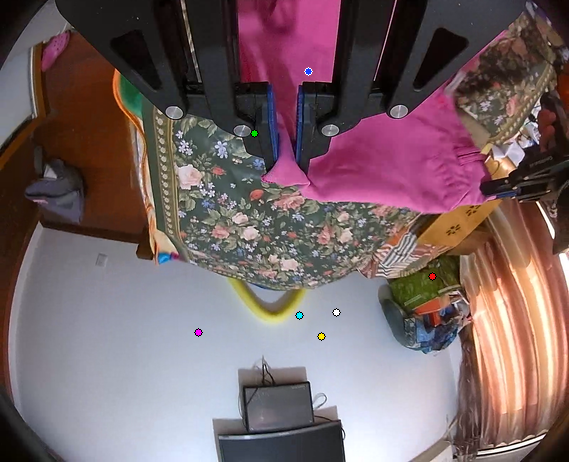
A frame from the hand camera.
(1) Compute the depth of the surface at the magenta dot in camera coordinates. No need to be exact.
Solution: 4 feet.
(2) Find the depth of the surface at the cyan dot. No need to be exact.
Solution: 5 feet or so.
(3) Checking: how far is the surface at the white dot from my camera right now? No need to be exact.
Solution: It's 5 feet away.
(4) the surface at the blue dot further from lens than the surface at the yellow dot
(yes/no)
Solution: No
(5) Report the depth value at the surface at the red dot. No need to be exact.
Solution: Roughly 4 feet.
